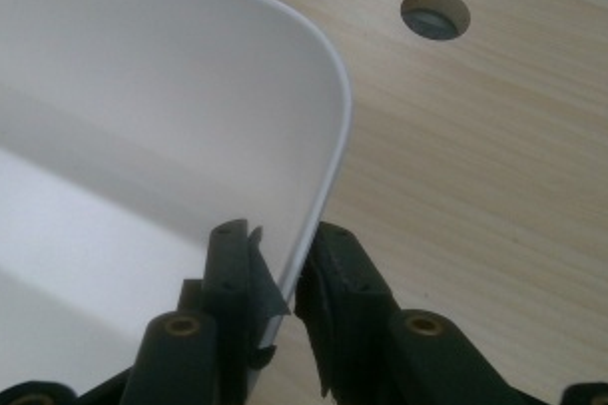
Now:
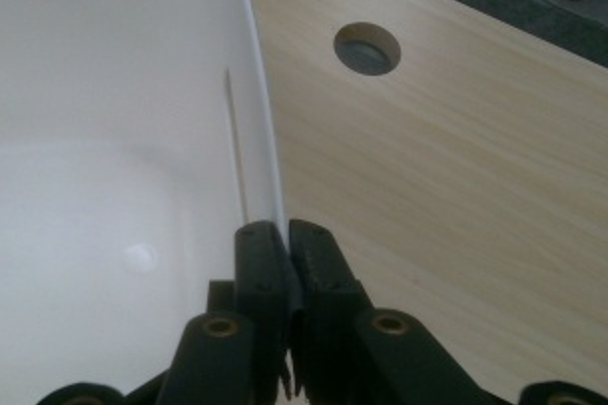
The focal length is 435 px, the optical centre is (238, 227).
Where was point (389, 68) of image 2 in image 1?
[458, 33]
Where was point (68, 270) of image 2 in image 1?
[171, 250]
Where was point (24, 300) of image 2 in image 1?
[132, 282]
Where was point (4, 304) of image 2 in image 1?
[113, 287]
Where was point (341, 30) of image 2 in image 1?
out of view
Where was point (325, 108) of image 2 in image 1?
[401, 76]
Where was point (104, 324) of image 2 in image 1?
hidden
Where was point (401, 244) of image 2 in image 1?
[495, 204]
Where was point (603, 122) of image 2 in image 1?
out of view
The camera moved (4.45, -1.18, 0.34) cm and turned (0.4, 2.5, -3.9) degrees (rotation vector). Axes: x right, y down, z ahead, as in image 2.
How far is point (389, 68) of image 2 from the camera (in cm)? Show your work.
Same point in image 1: (458, 33)
Lens distortion: small
With the camera's turn undone = (458, 33) rotated by (-0.4, -2.5, 3.9) degrees = (446, 55)
Disparity in x = 446 - 389 = 57 px
Pixels from centre = 446 - 238 = 208 px
Depth = (focal length × move right - pixels from centre × move ahead) / disparity = (435 × 4.45 - 208 × 0.34) / 57 = (1935.75 - 70.72) / 57 = 1865.03 / 57 = 32.7 cm
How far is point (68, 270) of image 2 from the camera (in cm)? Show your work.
Same point in image 1: (171, 250)
Lens distortion: small
With the camera's turn undone = (171, 250) rotated by (-0.4, -2.5, 3.9) degrees = (150, 248)
Disparity in x = 150 - 68 = 82 px
Pixels from centre = 150 - 238 = -88 px
Depth = (focal length × move right - pixels from centre × move ahead) / disparity = (435 × 4.45 - (-88) × 0.34) / 82 = (1935.75 - (-29.92)) / 82 = 1965.67 / 82 = 24.0 cm
